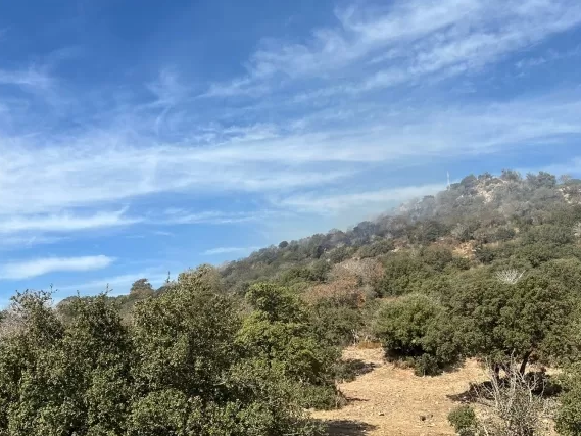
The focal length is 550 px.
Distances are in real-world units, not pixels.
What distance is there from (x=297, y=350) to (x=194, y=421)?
14220 mm

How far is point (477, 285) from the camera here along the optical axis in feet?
82.6

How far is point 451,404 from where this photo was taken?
82.4 feet

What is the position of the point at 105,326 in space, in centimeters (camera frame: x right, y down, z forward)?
(-276, 162, 799)

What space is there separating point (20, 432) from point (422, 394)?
23.6m

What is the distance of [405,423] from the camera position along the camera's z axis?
22.2 metres

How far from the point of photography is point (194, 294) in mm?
8155

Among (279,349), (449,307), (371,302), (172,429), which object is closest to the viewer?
(172,429)

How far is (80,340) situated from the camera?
24.7 feet

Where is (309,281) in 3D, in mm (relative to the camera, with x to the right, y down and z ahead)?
(2424, 8276, 70707)

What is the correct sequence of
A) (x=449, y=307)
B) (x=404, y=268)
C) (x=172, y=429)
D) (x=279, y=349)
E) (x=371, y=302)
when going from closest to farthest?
(x=172, y=429)
(x=279, y=349)
(x=449, y=307)
(x=371, y=302)
(x=404, y=268)

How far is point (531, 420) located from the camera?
1362 centimetres

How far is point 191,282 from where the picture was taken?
329 inches

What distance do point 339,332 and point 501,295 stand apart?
60.0 feet

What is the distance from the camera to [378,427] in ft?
70.7

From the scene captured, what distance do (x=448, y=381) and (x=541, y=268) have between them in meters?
23.6

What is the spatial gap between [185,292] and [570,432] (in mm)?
9587

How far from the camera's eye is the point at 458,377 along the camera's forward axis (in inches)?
1210

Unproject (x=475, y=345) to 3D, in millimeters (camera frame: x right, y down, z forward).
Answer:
(7849, 5492, 23626)

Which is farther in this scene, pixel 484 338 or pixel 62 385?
pixel 484 338

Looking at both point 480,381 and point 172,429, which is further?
point 480,381

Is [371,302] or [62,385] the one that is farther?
[371,302]

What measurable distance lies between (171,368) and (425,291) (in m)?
44.8
